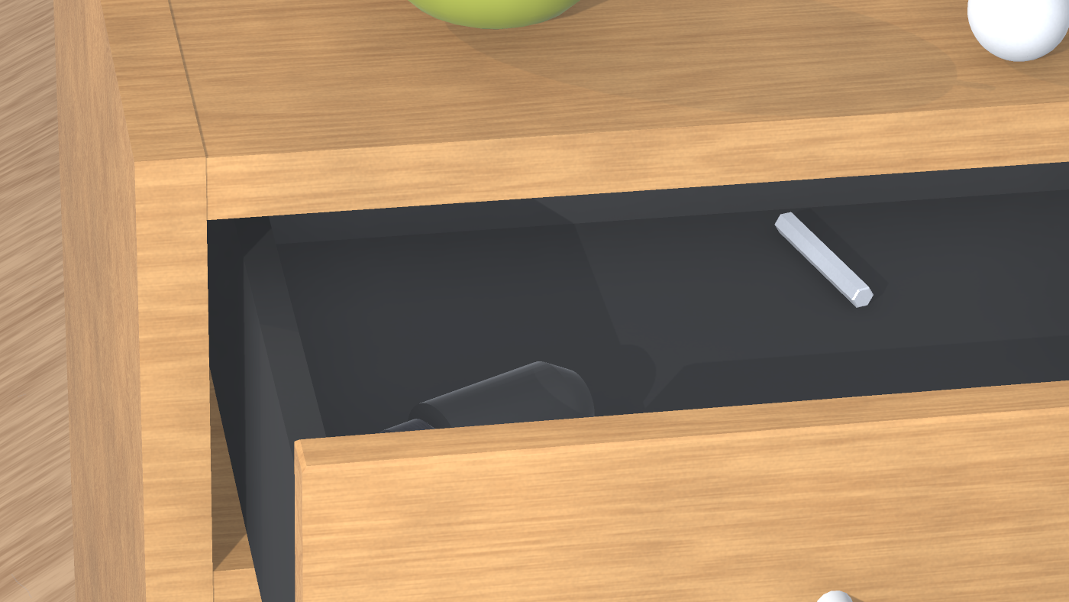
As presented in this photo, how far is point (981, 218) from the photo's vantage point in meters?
1.12

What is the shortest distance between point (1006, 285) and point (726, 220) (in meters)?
0.08

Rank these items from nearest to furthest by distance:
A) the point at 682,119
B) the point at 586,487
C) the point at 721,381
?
the point at 586,487, the point at 682,119, the point at 721,381

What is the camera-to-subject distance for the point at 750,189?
111.5 cm

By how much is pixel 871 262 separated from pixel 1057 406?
229 millimetres

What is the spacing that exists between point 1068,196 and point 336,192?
27.5 cm

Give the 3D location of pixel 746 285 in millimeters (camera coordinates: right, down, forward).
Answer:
(54, -4, 1085)

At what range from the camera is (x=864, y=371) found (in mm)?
1050

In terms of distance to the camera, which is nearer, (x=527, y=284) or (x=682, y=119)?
(x=682, y=119)

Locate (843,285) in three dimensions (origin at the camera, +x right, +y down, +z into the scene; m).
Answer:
(0.079, -0.004, 1.079)

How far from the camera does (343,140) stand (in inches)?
36.45

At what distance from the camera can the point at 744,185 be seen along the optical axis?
1.11 metres

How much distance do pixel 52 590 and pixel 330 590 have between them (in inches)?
74.11

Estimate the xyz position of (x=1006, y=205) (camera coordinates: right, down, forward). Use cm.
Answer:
(12.6, -2.5, 112.5)

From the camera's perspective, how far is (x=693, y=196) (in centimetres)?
111.3

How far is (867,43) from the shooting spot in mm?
972

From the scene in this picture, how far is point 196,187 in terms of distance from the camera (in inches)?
36.22

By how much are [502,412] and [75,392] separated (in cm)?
23.1

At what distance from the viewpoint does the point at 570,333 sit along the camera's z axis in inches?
41.82

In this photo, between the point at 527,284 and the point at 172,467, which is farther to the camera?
the point at 527,284

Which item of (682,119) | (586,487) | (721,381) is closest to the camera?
(586,487)

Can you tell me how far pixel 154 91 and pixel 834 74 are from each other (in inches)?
6.05
